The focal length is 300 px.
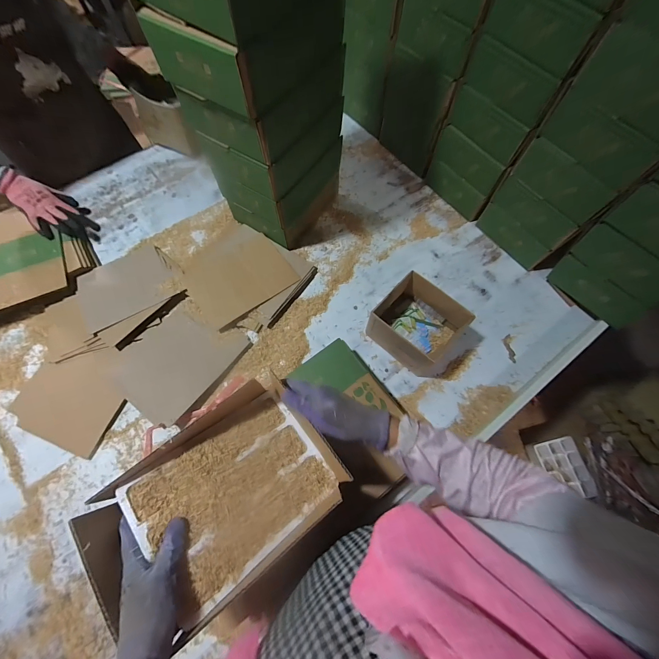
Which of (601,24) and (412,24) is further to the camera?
(412,24)

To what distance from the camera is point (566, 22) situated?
0.48 meters

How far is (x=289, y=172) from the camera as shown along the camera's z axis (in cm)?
60.7

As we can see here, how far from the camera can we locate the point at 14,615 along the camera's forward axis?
52.8 centimetres

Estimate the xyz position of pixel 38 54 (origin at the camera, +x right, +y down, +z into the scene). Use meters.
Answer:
(-0.643, -0.606, 0.661)

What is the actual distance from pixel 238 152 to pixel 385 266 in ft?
1.41

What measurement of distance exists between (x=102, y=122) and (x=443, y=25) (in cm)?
94.3

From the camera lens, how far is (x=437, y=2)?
60.1 centimetres

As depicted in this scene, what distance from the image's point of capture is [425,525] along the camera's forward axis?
252 millimetres

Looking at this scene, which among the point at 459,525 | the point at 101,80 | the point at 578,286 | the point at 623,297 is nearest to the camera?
the point at 459,525

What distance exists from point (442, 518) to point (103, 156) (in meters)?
1.24

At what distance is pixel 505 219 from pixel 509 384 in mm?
412

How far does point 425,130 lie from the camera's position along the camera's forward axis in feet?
2.62

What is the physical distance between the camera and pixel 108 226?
0.83 meters

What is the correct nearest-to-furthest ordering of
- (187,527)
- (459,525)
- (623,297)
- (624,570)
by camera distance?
(624,570)
(459,525)
(187,527)
(623,297)

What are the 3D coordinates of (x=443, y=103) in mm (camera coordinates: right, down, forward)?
(275, -545, 721)

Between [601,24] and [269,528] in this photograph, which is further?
[601,24]

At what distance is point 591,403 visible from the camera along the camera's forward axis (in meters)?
1.27

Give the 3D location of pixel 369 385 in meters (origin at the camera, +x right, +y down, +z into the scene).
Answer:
(0.079, 0.112, 0.595)

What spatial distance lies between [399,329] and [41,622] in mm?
860

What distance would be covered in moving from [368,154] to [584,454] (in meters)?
1.45

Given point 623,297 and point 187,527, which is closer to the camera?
point 187,527

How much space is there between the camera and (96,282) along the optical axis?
0.73m
